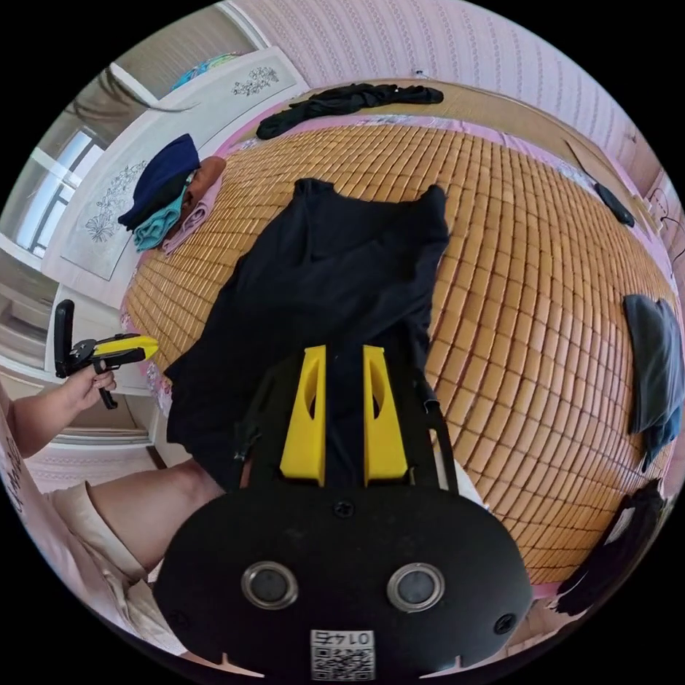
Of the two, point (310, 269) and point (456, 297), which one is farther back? point (310, 269)
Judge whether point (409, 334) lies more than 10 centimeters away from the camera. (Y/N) Y
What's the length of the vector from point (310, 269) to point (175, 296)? 45.4 centimeters
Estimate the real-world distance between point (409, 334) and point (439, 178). 35.5 centimeters
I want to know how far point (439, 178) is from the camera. 31.6 centimeters
